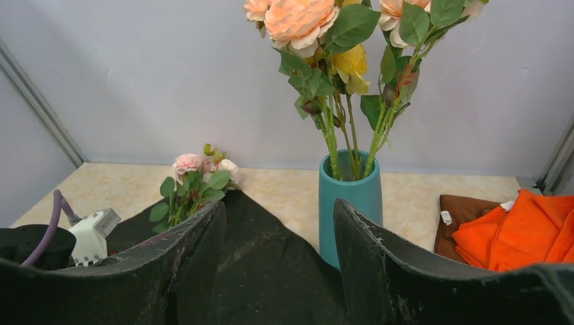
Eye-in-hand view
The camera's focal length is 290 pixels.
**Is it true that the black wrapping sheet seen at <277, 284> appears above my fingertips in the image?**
No.

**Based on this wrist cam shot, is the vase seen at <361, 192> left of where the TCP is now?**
No.

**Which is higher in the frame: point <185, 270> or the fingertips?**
The fingertips.

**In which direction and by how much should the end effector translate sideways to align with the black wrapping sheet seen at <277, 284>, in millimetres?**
Left 11 millimetres.

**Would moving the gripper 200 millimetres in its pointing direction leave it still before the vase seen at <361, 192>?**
No.

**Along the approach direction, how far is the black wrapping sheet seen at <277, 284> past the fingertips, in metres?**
~0.076 metres.

